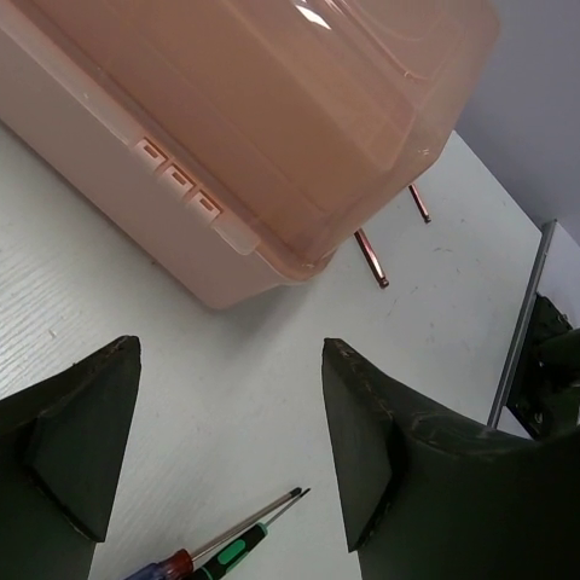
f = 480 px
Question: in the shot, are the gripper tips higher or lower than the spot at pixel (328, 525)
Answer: Higher.

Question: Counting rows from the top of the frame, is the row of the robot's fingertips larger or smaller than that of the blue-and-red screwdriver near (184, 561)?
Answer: Smaller.

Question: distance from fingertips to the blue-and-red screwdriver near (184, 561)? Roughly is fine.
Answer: approx 8 in

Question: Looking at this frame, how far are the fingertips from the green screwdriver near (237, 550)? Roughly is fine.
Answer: Approximately 8 in.

